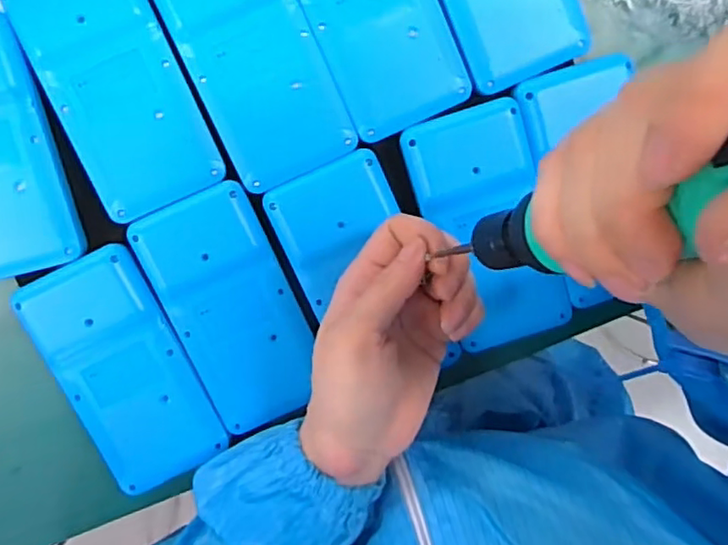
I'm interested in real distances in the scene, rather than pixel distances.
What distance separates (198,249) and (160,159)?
0.05 metres

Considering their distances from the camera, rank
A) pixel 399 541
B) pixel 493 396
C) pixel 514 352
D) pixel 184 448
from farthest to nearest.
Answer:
pixel 493 396, pixel 514 352, pixel 184 448, pixel 399 541

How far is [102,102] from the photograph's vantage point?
0.34 m

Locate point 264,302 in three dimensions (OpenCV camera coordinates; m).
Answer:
(-0.058, 0.017, 0.359)

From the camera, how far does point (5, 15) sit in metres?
0.32

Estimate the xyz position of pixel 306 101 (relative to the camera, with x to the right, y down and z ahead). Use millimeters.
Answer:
(-32, -95, 345)

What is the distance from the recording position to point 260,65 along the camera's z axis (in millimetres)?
339

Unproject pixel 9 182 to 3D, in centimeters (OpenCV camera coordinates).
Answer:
(-19.2, -4.9, 33.6)

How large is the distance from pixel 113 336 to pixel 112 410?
0.04 m

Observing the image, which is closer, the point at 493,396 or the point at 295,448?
the point at 295,448

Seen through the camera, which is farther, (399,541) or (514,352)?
(514,352)

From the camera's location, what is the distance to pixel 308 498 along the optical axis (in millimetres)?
299

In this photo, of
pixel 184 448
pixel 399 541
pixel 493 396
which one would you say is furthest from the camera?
pixel 493 396

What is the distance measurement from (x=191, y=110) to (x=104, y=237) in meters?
0.09

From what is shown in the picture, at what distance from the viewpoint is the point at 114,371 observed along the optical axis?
356 mm

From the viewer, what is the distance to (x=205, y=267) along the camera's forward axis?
35.0 cm

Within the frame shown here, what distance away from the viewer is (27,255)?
345 millimetres

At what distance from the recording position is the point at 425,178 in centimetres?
35.2

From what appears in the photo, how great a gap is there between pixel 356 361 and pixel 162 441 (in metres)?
0.15

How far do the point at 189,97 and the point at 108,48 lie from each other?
0.156 feet

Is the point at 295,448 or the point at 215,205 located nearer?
the point at 295,448

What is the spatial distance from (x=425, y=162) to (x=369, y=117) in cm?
4.1

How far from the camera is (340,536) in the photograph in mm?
312
